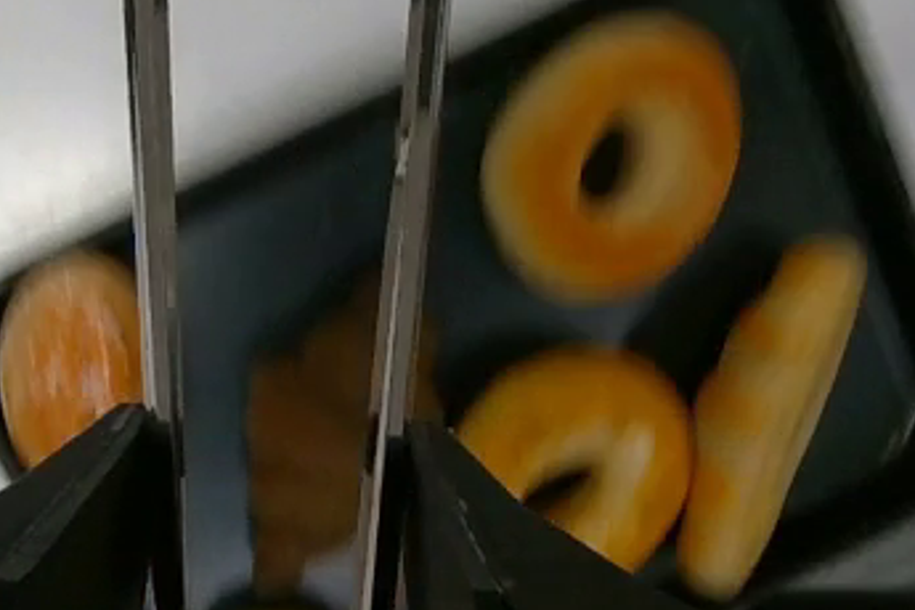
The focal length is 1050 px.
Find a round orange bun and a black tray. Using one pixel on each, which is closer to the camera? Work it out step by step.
Round orange bun: at (70, 319), depth ≈ 33.5 cm
Black tray: at (282, 229), depth ≈ 38.0 cm
Comparison: 33.5 < 38.0
Closer: round orange bun
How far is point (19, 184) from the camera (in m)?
0.367
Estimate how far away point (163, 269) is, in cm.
36.8
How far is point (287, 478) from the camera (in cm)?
36.9
